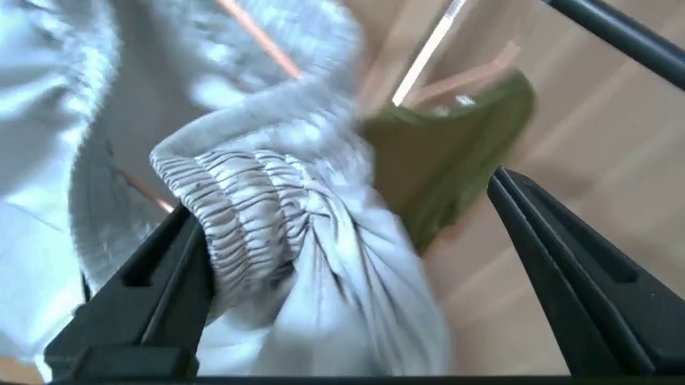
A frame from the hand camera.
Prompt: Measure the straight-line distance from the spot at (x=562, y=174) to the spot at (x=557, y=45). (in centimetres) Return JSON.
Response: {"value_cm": 22.9}

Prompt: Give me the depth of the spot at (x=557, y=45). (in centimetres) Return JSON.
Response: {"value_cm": 53.3}

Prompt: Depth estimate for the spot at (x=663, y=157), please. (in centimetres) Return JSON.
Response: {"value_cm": 53.5}

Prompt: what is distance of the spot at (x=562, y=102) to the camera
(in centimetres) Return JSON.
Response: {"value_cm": 57.0}

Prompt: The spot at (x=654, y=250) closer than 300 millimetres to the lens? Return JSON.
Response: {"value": false}

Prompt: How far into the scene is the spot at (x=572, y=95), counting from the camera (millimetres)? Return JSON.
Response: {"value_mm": 558}

